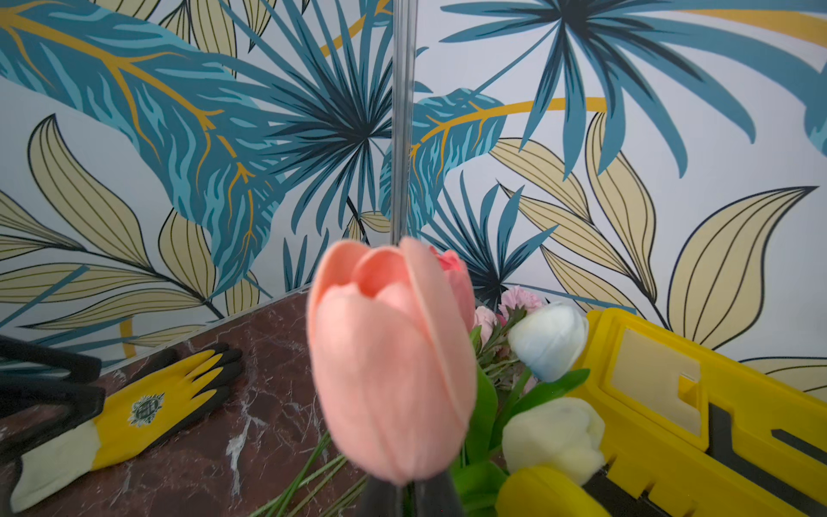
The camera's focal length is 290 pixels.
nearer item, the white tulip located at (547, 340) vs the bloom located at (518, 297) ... the white tulip
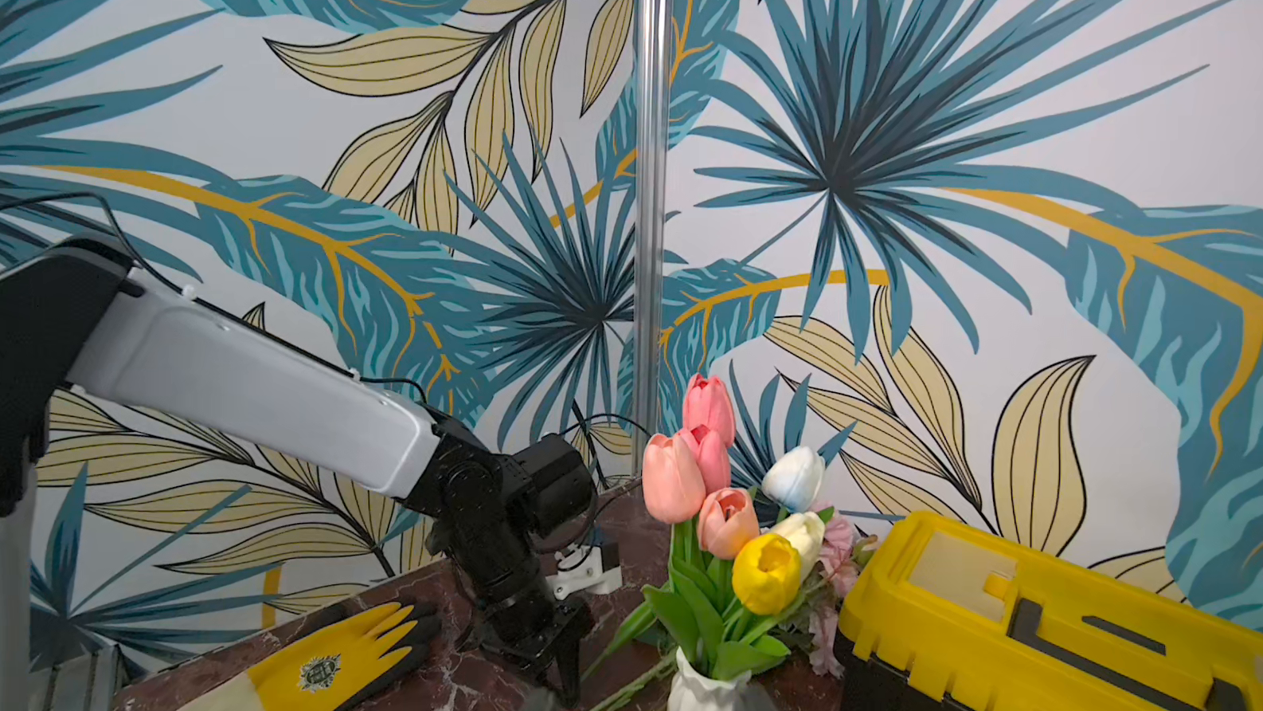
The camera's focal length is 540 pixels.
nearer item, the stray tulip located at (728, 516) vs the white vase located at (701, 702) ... the stray tulip
